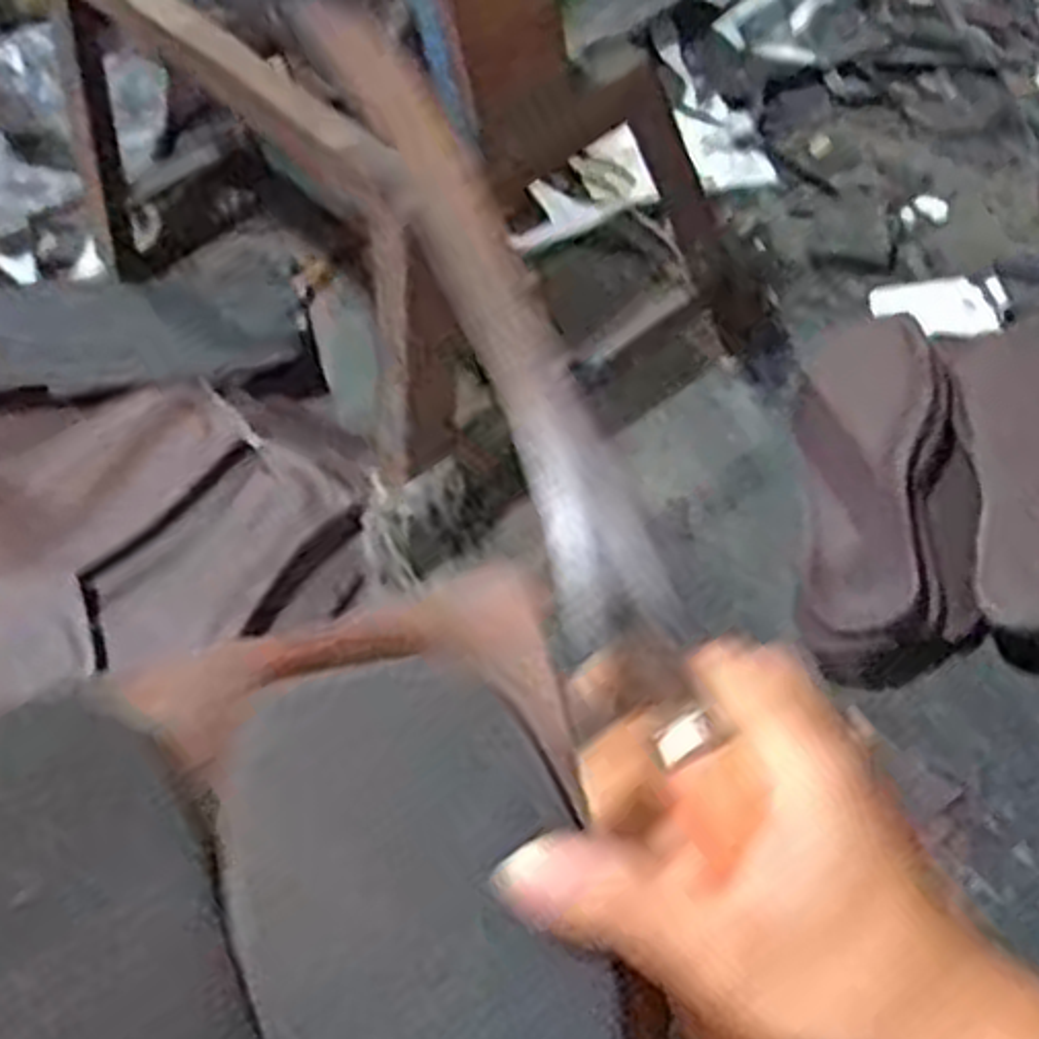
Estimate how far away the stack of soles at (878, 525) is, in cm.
86.1
